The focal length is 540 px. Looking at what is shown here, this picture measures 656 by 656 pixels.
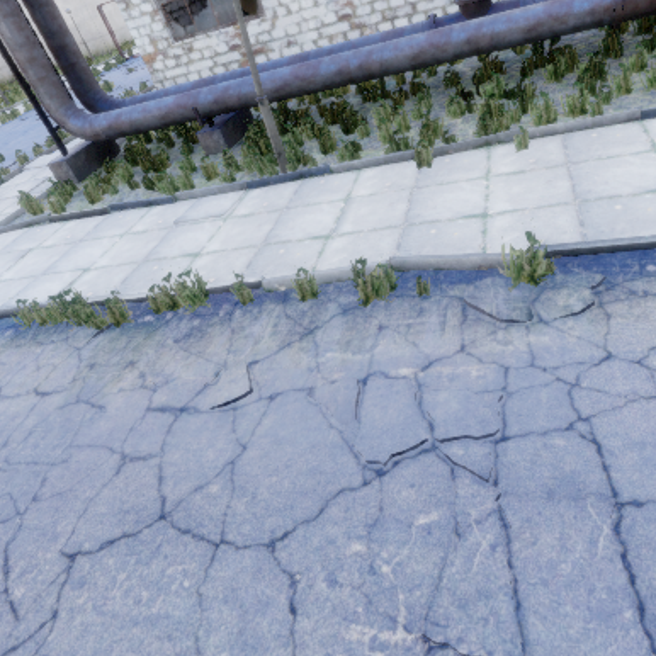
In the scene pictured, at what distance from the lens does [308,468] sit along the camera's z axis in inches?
166

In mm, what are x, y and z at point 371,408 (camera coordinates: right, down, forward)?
(362, 629, 4408)

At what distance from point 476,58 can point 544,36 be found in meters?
3.24

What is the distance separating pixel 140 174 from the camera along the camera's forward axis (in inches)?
468

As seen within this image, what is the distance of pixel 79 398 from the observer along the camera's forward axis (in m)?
5.90

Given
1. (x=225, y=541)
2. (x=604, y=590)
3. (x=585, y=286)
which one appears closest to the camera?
(x=604, y=590)

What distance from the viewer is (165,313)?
22.1 ft

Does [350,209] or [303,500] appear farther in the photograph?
[350,209]

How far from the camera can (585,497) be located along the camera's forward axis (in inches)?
130

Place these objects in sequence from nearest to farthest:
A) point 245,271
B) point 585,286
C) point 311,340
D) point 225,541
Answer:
point 225,541, point 585,286, point 311,340, point 245,271

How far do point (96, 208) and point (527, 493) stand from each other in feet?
31.2

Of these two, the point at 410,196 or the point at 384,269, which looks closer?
the point at 384,269

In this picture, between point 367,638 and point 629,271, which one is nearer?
point 367,638

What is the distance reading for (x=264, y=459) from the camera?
4419mm

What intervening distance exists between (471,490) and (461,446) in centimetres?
36

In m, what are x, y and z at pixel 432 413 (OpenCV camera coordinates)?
(0.81, 0.64, 4.16)

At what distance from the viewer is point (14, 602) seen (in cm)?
417

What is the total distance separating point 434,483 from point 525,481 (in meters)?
0.60

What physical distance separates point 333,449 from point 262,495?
2.01 feet

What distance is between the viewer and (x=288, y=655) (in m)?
3.25

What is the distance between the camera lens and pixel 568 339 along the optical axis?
14.2ft

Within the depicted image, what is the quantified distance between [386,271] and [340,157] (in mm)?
3726

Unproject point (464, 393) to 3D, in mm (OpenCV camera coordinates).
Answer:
(1072, 493, 4209)
